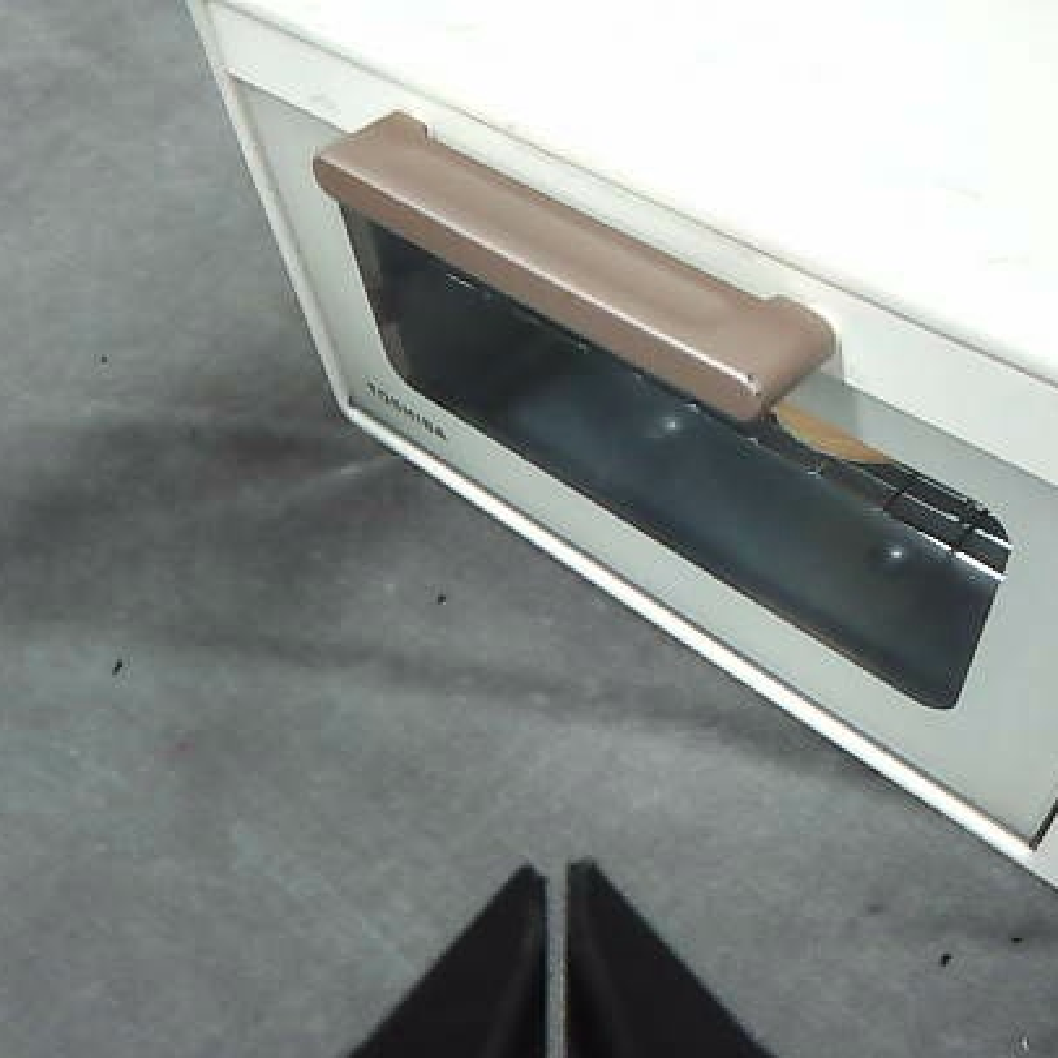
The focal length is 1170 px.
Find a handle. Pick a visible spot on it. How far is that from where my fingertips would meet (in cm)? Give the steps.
Where the fingertips would meet: at (559, 903), depth ≈ 12.3 cm
Handle: at (723, 345), depth ≈ 24.2 cm
Forward = object depth − fingertip depth = 24.2 − 12.3 = 11.9 cm
Right of the fingertips ≈ 3.5 cm
Down from the fingertips ≈ -8.7 cm
Total distance = √(forward² + right² + down²) = √(11.9² + 3.5² + (-8.7)²) = 15.2 cm
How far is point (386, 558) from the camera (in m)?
0.465
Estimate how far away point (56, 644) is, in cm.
45.8
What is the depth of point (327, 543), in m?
0.473
